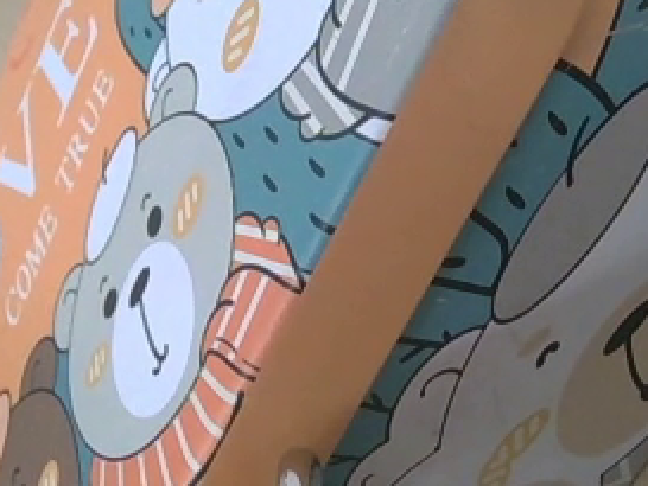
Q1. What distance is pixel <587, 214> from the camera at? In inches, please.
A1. That's 4.0 inches.

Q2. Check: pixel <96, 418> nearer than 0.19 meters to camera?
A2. Yes

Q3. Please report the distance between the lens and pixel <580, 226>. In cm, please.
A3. It's about 10.2 centimeters away.

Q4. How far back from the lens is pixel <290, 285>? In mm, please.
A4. Estimated at 86 millimeters.

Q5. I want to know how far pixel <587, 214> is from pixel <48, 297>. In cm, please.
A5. I get 7.9 centimeters.

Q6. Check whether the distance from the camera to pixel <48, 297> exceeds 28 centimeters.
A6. No

